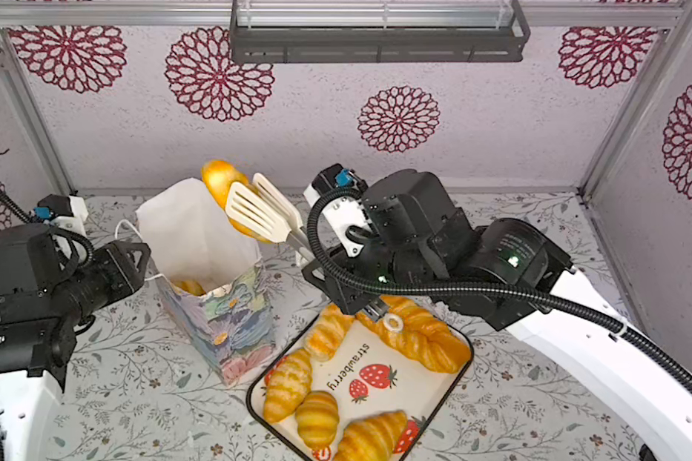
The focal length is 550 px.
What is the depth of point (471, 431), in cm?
90.0
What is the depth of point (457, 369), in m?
0.94
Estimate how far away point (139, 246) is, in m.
0.73
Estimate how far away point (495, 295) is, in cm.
43.3
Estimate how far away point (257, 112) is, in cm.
113.2
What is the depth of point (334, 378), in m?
0.95
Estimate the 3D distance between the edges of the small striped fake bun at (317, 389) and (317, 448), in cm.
8.9
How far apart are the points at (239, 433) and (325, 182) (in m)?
0.52
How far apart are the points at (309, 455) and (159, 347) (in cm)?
33.3
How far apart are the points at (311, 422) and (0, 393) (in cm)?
50.5
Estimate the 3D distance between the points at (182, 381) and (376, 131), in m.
0.64
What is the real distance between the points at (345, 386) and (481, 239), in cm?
54.2
